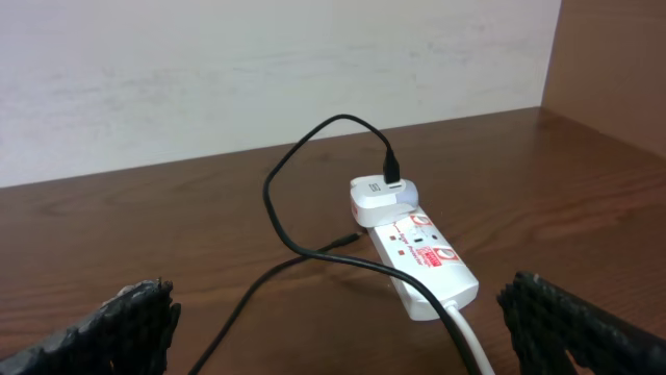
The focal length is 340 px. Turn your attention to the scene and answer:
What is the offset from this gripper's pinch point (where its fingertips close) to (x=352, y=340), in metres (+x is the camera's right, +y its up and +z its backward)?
(0.018, -0.088, -0.174)

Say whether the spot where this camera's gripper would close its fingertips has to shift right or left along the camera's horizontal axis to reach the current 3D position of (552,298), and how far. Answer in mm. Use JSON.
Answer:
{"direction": "right", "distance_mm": 50}

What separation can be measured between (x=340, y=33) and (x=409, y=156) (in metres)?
0.22

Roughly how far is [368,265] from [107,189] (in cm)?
45.3

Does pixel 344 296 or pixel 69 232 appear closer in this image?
pixel 344 296

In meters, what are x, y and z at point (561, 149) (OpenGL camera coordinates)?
(0.346, 0.054, -0.501)

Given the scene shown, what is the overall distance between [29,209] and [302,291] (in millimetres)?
454

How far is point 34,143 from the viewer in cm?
52.9

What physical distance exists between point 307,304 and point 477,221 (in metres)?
0.21

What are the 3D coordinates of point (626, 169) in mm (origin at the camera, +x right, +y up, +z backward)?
(389, 22, -438)

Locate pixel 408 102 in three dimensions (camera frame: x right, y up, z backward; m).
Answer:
(0.143, 0.152, -0.614)

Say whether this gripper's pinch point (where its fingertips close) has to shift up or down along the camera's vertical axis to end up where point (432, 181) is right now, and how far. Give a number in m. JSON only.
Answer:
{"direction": "up", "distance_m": 0.040}

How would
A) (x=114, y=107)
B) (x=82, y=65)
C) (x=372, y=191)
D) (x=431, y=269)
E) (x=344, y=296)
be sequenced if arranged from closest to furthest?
1. (x=431, y=269)
2. (x=344, y=296)
3. (x=372, y=191)
4. (x=82, y=65)
5. (x=114, y=107)

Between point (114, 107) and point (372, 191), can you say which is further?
point (114, 107)

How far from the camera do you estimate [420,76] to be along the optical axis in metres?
0.59

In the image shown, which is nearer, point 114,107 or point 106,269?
point 106,269

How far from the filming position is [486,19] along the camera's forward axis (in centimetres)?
56.9

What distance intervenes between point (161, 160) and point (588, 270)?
605 mm

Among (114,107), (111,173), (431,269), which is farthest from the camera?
(111,173)

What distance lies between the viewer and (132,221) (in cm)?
44.1

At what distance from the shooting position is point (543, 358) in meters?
0.07

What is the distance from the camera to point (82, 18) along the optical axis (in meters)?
0.46

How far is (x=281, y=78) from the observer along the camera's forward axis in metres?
0.55

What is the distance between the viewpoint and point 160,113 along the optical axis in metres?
0.54

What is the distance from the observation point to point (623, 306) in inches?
10.59

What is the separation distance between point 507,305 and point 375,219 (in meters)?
0.25

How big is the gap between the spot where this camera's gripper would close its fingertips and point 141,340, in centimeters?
4.8
